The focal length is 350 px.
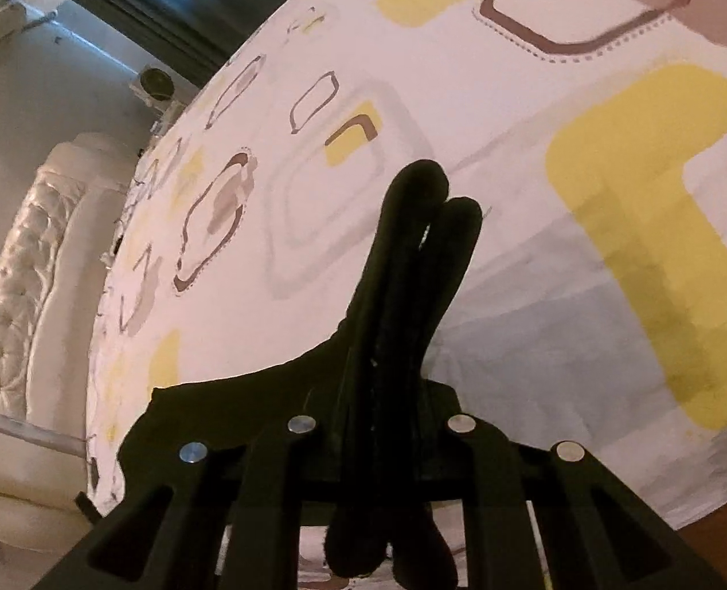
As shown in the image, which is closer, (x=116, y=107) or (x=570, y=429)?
(x=570, y=429)

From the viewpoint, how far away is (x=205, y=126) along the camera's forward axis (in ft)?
2.85

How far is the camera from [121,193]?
4.544 feet

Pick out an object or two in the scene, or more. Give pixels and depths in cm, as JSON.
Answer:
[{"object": "bedspread", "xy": [582, 183], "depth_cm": 19.8}]

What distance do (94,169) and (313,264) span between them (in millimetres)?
1756

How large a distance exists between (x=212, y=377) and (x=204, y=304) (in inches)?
4.89

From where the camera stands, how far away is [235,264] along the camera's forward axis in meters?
0.46

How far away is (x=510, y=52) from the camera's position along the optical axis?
0.837 feet

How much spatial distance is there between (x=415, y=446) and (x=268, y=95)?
712mm

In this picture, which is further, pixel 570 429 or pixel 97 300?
pixel 97 300

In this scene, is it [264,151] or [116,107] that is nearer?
[264,151]

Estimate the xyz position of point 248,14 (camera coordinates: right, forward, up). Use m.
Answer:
(-0.910, 1.902, 2.072)

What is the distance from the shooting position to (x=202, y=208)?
24.43 inches

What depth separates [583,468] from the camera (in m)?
0.06

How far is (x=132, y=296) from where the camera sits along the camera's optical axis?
823mm

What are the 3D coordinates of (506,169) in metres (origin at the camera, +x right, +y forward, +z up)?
(0.107, 0.235, 0.093)

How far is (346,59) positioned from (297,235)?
30.4 centimetres

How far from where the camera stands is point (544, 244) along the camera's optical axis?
0.674 feet
